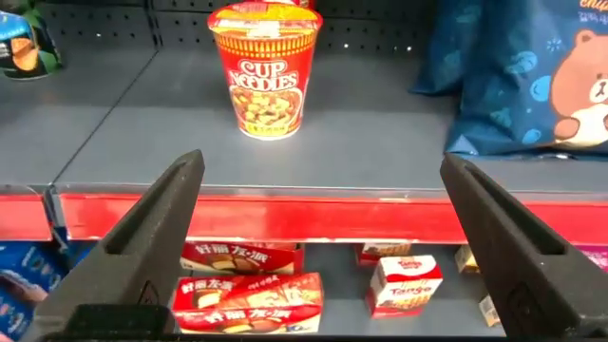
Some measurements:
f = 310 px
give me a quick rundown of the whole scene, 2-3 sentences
Two dark gripper fingers are open in front of store-style shelves with a red front edge. The upper shelf has a red and white Cup Noodles in the middle, a blue bear-print bag on the right and a dark container at far left. Below are red snack packages, a small Tango box and some blue packs on the left.
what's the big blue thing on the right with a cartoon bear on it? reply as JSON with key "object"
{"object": "bag"}
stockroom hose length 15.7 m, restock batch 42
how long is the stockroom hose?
The stockroom hose is 15.7 m long.
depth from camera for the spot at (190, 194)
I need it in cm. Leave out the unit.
10.7
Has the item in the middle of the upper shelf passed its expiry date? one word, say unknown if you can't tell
Unknown
